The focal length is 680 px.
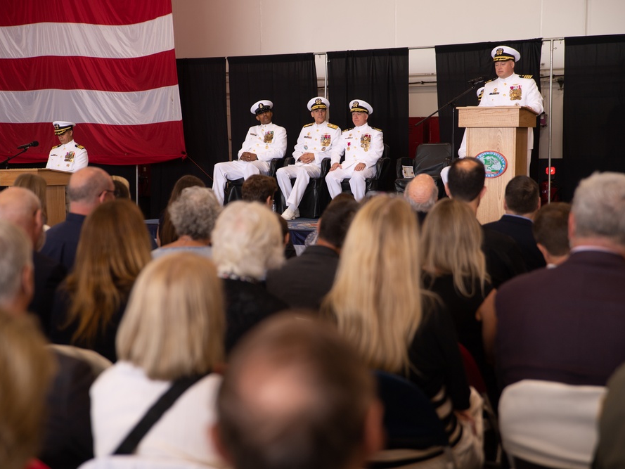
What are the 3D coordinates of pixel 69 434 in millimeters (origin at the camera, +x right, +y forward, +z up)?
(-559, 1560, -462)

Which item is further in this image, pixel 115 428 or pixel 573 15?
pixel 573 15

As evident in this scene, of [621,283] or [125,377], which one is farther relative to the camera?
[621,283]

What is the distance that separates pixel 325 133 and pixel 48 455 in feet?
22.3

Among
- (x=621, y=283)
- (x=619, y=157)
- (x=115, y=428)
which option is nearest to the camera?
(x=115, y=428)

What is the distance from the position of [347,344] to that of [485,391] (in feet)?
5.88

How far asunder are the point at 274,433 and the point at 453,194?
318 centimetres

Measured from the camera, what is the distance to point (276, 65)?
8846 millimetres

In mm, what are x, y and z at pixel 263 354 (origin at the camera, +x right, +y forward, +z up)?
(-51, 700, -123)

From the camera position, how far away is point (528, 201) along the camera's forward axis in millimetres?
3490

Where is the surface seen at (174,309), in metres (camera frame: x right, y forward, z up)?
(-0.28, 1.36, -0.15)

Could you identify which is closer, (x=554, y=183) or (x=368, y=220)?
(x=368, y=220)

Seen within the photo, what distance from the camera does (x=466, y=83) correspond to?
309 inches

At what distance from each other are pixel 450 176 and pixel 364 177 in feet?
11.9

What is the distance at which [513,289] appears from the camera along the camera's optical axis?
191cm

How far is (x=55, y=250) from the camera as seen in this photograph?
9.99 feet

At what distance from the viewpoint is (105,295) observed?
208 cm

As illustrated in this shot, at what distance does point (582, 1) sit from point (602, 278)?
739 cm

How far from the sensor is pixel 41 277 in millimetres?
2374

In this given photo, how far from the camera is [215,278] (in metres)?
1.43

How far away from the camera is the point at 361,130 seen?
782 cm

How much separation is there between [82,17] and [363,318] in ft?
27.9

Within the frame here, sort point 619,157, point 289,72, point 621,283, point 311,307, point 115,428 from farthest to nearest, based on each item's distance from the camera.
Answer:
point 289,72
point 619,157
point 311,307
point 621,283
point 115,428
